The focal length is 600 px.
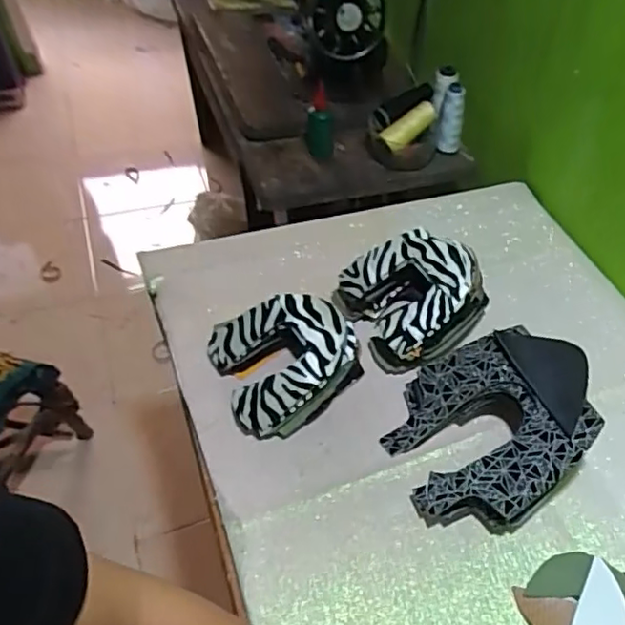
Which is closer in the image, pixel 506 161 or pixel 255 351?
pixel 255 351

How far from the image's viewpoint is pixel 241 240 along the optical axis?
2.909 feet

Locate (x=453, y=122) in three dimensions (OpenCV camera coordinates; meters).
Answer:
(0.246, -0.322, 1.033)

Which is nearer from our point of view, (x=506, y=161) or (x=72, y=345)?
(x=506, y=161)

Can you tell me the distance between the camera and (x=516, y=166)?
1048mm

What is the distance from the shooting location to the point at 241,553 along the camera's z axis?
575 millimetres

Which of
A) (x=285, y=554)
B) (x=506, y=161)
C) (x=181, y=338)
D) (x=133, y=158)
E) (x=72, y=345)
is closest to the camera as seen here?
(x=285, y=554)

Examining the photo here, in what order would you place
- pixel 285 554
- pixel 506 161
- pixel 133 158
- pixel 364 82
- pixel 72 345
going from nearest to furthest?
pixel 285 554
pixel 506 161
pixel 364 82
pixel 72 345
pixel 133 158

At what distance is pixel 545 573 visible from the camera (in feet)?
1.74

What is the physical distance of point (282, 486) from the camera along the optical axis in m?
0.63

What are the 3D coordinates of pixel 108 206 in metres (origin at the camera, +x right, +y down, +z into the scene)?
(-0.697, -0.361, 2.330)

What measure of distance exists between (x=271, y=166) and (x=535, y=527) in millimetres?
718

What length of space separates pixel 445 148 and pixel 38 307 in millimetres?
1281

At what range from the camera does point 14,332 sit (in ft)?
5.94

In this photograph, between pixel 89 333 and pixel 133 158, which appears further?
pixel 133 158

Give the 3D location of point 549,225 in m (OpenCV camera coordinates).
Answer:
(0.376, -0.137, 0.917)

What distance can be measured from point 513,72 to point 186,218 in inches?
50.55

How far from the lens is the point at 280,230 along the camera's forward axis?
0.91 m

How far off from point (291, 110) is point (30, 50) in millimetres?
1898

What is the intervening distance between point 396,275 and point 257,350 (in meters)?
0.20

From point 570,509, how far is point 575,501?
0.45 inches

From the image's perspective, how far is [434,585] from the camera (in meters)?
0.54

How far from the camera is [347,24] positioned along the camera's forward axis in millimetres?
1056
